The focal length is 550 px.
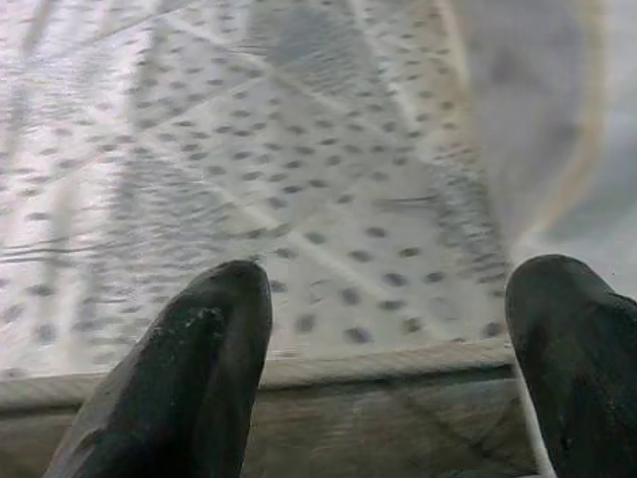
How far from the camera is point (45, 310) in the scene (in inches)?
8.51

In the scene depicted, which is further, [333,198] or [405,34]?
[405,34]

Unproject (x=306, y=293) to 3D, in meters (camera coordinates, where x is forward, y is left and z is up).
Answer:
(0.223, 0.005, -0.022)

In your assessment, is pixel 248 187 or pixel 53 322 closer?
pixel 53 322

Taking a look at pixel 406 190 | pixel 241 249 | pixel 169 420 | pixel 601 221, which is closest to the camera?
pixel 169 420

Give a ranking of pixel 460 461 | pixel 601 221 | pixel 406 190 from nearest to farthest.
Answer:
pixel 601 221 → pixel 460 461 → pixel 406 190

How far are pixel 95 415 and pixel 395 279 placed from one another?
0.572ft

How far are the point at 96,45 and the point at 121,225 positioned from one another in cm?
16.6

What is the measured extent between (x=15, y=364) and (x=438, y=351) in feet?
0.50

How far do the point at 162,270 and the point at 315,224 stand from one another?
2.70 inches

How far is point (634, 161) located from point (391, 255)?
103 millimetres

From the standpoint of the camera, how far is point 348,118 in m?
0.31

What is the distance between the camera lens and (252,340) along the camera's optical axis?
0.09 meters

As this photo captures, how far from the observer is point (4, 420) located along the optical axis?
19.3 cm

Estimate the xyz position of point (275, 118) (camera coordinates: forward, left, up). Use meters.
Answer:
(0.305, 0.023, 0.066)

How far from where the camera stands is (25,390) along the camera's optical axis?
19.5cm

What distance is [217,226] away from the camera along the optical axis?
24.7 centimetres

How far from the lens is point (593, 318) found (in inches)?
2.90

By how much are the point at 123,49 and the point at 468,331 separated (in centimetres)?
27.5

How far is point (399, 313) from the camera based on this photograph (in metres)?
0.22

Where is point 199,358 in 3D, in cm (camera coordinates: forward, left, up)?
(6.9, 1.5, -1.5)

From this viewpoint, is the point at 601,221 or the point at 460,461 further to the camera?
the point at 460,461

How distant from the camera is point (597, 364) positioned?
6.8cm
